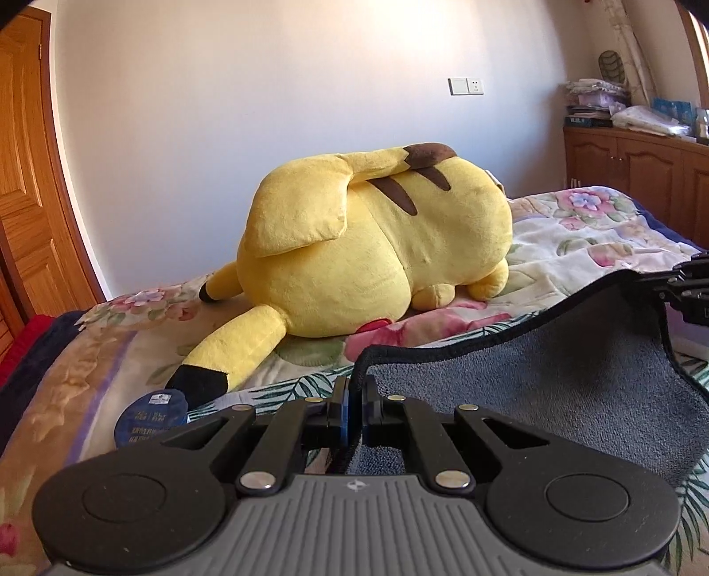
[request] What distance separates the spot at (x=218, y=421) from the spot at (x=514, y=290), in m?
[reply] 0.44
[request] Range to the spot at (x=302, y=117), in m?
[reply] 1.17
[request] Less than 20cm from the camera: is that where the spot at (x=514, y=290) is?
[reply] no
